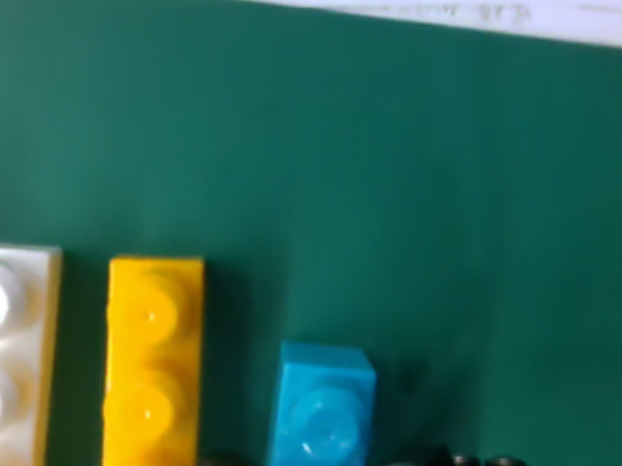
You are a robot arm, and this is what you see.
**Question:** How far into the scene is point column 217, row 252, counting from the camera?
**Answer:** 31.7 cm.

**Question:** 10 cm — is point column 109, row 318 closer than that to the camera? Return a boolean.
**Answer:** False

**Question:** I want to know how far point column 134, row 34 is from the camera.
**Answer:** 30.8 cm.

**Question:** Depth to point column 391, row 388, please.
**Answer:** 32.5 cm.

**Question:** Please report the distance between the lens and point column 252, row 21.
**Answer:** 31.0 cm.

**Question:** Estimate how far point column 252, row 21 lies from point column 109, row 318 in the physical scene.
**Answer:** 11.8 cm.

